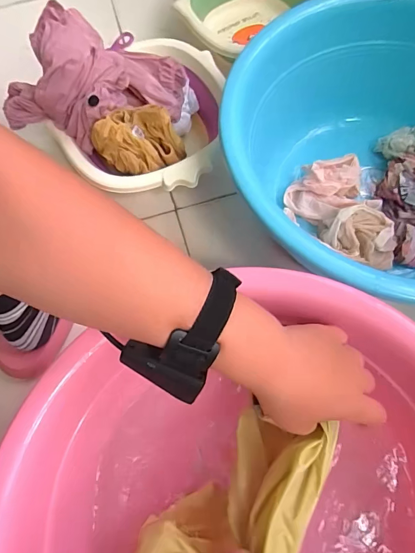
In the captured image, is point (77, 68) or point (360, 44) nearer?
point (77, 68)

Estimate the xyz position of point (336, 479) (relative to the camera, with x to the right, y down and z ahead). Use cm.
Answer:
(14.6, 22.9, 42.0)

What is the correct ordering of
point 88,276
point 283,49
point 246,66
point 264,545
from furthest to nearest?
point 283,49 → point 246,66 → point 264,545 → point 88,276

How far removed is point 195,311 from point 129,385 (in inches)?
9.38

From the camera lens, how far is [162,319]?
241 millimetres

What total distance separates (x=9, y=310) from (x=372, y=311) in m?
0.397

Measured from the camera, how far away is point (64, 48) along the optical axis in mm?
462

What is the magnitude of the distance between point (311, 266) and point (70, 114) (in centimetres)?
39.2

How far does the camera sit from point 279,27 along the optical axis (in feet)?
1.611

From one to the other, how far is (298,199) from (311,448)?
36.7cm

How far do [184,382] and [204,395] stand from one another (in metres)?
0.165

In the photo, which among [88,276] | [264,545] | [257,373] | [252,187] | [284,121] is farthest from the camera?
[284,121]

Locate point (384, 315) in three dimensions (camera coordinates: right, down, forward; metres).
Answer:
(0.168, 0.037, 0.355)

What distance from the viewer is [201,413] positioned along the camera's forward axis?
0.449m

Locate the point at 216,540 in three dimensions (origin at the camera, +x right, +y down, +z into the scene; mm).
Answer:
(9, 276, 390)

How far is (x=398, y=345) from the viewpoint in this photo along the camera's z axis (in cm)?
36.2

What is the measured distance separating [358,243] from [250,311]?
0.299m

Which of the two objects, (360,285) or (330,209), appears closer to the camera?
(360,285)

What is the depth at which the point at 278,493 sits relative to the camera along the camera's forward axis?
323 millimetres

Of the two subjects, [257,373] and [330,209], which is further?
[330,209]

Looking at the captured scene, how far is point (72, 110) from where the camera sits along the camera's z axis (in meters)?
0.505

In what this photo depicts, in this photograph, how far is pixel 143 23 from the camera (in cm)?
94.5

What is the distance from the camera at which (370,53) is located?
54.5cm
